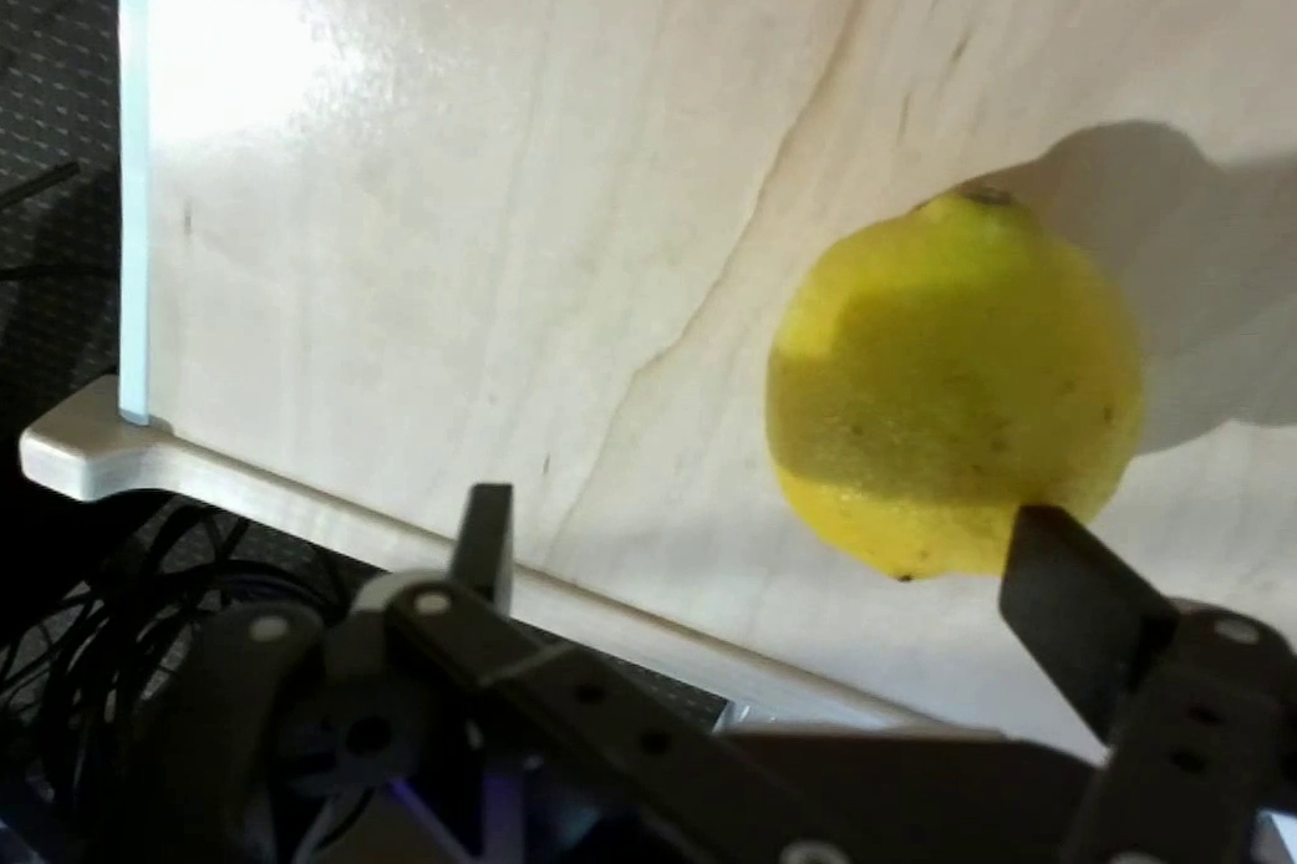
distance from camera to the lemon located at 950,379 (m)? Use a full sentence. The distance from the camera to the lemon located at 950,379 is 0.157 meters.
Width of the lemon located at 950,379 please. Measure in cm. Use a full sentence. Side to side, the width of the lemon located at 950,379 is about 6.9 centimeters.
